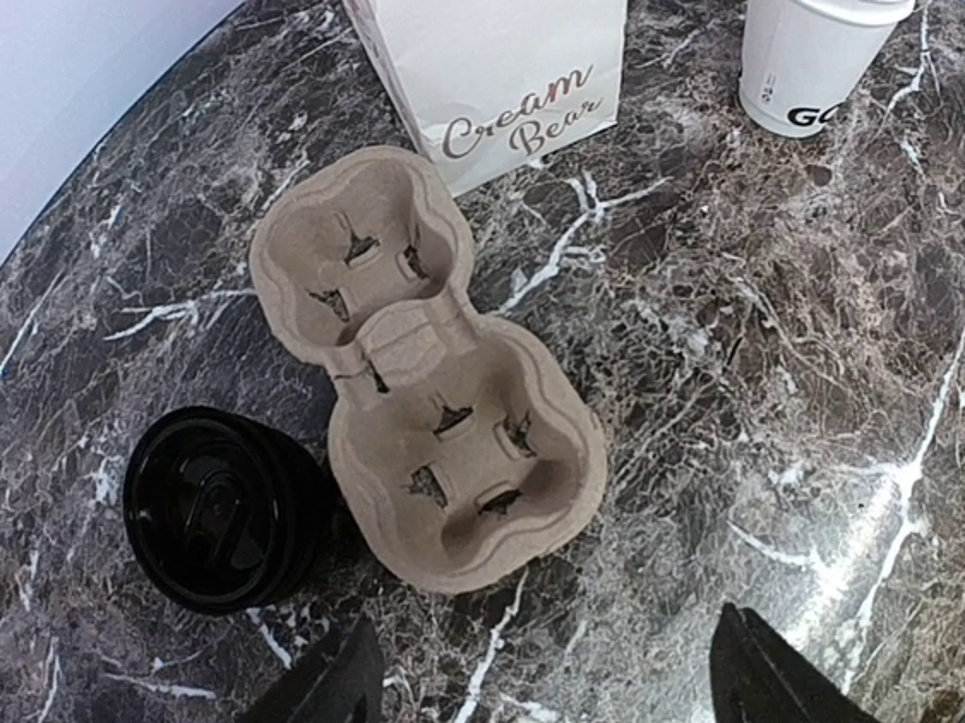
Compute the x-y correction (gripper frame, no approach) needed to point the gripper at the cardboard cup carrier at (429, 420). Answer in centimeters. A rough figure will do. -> left by 5 centimeters; down by 6 centimeters
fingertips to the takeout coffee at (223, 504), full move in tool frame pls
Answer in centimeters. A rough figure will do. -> left by 14 centimeters; down by 7 centimeters; forward by 11 centimeters
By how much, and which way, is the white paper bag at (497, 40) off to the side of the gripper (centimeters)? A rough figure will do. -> left by 2 centimeters
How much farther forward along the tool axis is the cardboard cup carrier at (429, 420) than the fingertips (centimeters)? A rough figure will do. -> about 17 centimeters
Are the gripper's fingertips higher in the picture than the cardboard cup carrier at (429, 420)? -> no
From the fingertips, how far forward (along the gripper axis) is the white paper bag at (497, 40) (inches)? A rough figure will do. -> about 8 inches
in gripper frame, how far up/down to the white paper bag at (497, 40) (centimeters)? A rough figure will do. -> up by 11 centimeters
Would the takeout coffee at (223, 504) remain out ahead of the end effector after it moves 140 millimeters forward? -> no
